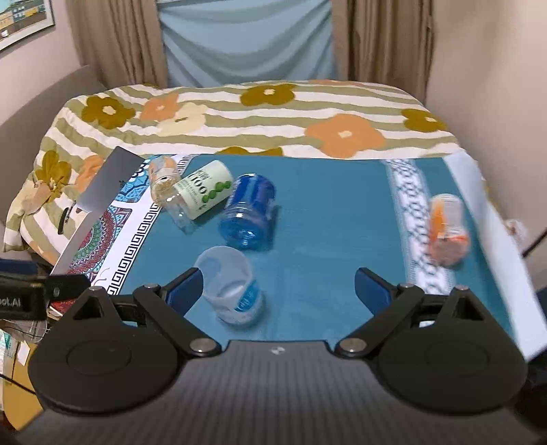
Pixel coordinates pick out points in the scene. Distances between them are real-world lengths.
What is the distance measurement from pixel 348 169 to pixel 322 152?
14.33 inches

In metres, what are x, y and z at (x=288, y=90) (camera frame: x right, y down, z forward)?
(0.051, -0.559, 1.076)

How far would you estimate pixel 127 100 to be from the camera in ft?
3.868

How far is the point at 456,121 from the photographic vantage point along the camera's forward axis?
906 mm

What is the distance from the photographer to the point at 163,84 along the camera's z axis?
144.1cm

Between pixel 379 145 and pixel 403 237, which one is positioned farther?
pixel 379 145

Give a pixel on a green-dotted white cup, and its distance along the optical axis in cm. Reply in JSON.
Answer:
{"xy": [202, 195], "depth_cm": 35.2}

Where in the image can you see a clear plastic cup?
[229, 285]

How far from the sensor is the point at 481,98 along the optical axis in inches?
27.05

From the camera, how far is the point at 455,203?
287 millimetres

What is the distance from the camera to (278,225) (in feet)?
1.184

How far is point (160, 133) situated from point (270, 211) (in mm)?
879

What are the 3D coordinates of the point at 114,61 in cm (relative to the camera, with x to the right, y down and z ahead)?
(-104.5, -97.7, 117.9)

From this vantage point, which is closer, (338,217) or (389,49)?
(338,217)

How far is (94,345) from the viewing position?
46 mm

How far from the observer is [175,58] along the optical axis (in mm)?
1357

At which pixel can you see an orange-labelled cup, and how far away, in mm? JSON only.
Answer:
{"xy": [164, 181], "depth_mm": 367}

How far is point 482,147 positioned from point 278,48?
123.0cm

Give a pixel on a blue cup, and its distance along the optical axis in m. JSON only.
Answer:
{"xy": [249, 215], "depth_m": 0.301}

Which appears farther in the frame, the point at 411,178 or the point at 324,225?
the point at 411,178

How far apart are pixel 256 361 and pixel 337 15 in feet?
4.916
